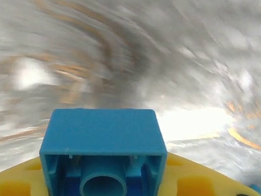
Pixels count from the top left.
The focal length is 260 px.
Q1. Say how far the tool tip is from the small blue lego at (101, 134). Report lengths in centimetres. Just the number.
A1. 3.0

